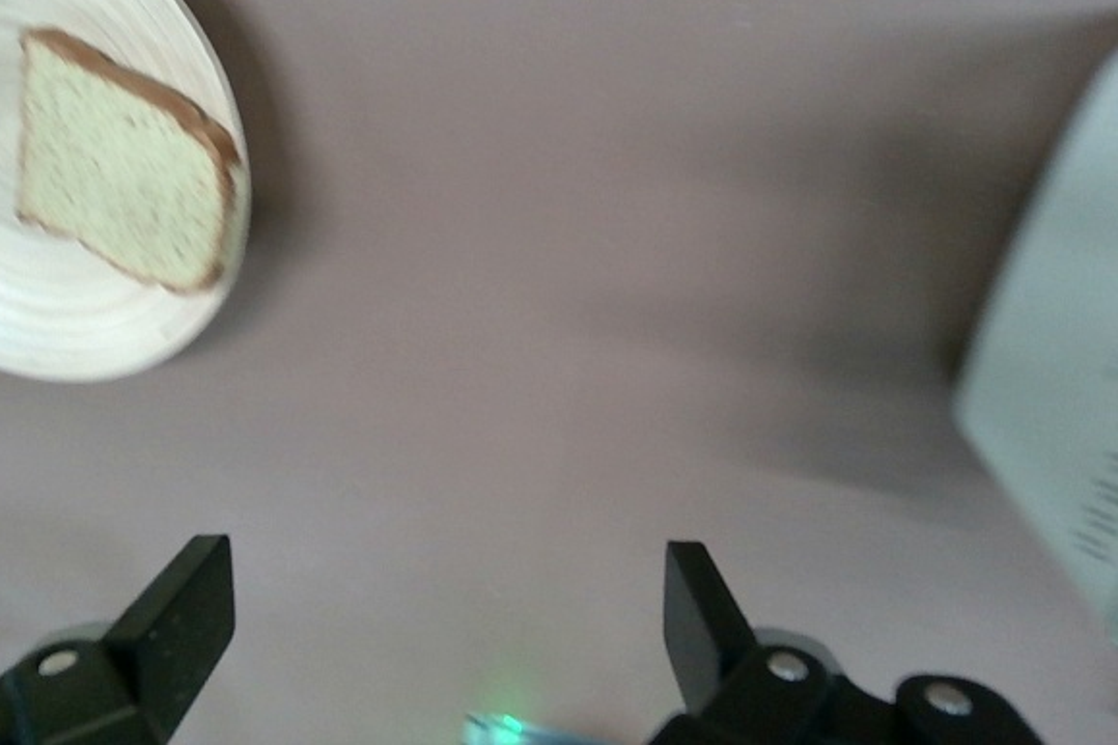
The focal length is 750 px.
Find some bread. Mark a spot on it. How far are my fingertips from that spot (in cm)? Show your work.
Where the fingertips would meet: pixel (456, 556), depth ≈ 16.4 cm
Bread: pixel (128, 174), depth ≈ 41.3 cm
Ahead = object depth − fingertip depth = 41.3 − 16.4 = 24.9 cm
Right of the fingertips ≈ -19.9 cm
Down from the fingertips ≈ -12.1 cm
Distance = √(ahead² + right² + down²) = √(24.9² + (-19.9)² + (-12.1)²) = 34.1 cm
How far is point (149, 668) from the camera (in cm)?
11.5
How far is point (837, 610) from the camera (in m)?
0.51
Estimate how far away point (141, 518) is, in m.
0.56
